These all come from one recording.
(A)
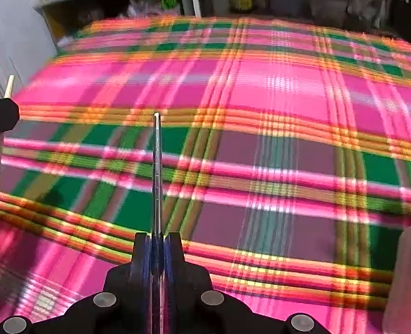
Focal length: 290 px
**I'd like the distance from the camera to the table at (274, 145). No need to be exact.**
~0.25 m

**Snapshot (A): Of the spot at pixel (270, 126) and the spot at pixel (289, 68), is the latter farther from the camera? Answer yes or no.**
yes

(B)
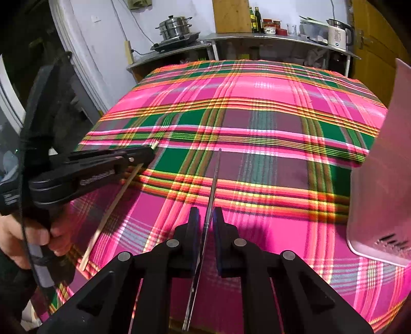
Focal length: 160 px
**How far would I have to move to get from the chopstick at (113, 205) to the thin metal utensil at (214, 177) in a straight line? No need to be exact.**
~0.12 m

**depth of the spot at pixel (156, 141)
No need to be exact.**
~0.21 m

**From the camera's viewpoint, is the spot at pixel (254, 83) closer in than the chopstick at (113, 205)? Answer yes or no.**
no

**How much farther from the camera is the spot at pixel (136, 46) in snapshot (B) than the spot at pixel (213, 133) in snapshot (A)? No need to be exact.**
0.72 m

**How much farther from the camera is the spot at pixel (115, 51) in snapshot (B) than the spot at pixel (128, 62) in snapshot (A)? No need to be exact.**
0.43 m

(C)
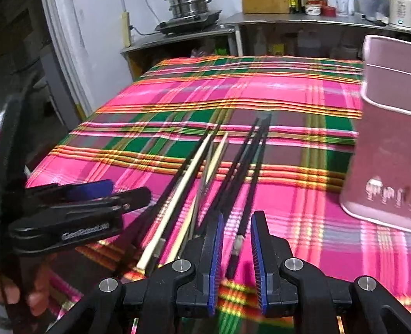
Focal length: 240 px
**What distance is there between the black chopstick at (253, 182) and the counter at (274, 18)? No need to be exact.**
~1.18 m

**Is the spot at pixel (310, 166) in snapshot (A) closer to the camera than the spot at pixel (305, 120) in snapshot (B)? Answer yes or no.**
no

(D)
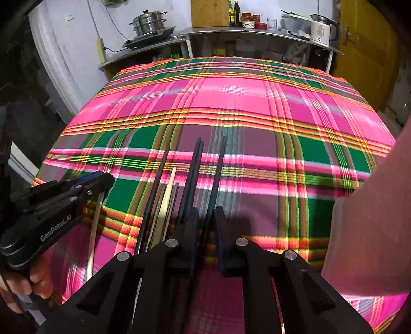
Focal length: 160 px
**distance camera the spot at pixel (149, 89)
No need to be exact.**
~0.27 m

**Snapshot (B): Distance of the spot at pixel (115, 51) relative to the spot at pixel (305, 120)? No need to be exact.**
~1.37 m

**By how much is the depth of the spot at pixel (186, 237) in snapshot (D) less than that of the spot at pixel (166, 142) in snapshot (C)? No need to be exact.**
0.25 m

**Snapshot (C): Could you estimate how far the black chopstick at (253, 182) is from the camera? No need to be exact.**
~0.24 m

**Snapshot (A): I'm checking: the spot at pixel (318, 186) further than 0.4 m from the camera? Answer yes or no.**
no

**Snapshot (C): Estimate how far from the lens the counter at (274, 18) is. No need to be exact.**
~1.05 m

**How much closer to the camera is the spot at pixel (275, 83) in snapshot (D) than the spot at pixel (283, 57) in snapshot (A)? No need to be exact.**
0.13 m

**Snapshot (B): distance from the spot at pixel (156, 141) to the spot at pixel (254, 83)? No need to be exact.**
~0.20 m

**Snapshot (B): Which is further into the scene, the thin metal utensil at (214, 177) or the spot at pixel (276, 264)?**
the thin metal utensil at (214, 177)

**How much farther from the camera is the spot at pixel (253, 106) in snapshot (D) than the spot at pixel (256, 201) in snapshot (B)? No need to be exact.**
0.06 m

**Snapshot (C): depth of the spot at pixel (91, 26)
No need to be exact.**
~1.08 m

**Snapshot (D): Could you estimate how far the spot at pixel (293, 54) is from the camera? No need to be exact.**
~0.88 m

